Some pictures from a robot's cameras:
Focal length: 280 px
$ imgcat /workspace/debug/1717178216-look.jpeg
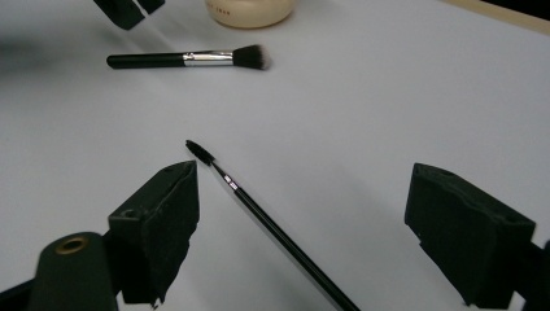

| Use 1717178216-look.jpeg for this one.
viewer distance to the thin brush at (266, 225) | 16.4 cm |
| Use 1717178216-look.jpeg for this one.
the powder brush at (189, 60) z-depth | 26.2 cm |
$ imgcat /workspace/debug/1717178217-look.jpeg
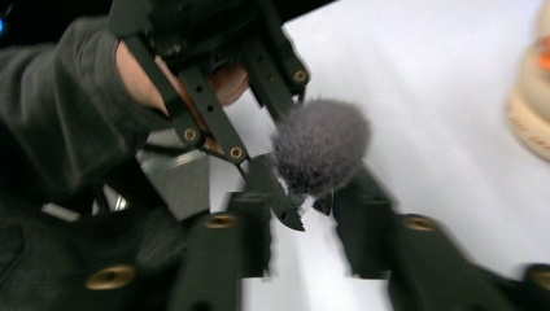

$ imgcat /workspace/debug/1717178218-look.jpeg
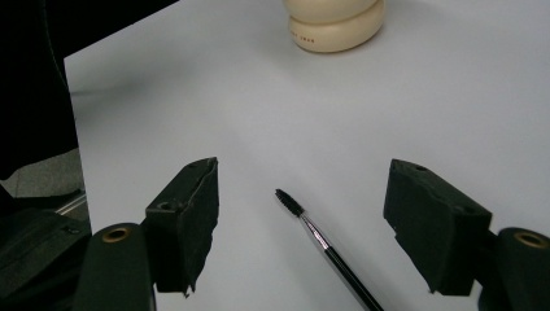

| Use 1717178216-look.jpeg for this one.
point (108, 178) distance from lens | 18.9 cm |
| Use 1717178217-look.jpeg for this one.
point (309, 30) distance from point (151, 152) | 106.4 cm |
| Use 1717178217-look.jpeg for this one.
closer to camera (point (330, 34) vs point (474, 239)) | point (474, 239) |
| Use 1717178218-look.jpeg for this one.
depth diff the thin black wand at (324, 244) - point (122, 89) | -19.3 cm |
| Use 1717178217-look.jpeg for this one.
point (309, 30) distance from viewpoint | 40.3 cm |
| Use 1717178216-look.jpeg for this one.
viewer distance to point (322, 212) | 16.9 cm |
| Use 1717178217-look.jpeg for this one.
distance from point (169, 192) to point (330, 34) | 100.8 cm |
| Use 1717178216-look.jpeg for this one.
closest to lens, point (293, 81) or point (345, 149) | point (345, 149) |
